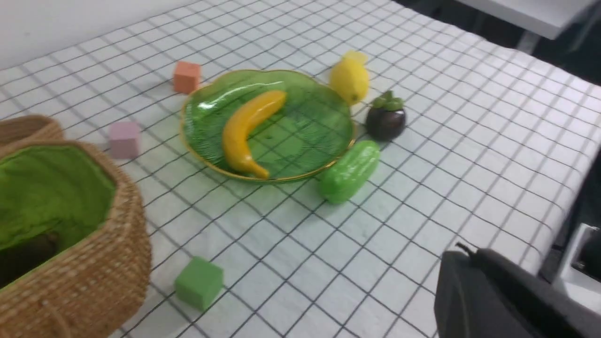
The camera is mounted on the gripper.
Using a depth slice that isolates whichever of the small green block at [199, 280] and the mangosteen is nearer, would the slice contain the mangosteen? no
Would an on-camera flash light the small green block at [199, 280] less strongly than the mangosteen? no
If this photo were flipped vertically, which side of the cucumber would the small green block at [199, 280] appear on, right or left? left
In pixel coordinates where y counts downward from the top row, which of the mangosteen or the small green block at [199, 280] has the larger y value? the small green block
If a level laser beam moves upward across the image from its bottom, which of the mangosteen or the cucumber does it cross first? the cucumber
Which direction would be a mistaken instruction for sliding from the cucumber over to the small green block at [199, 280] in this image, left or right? right
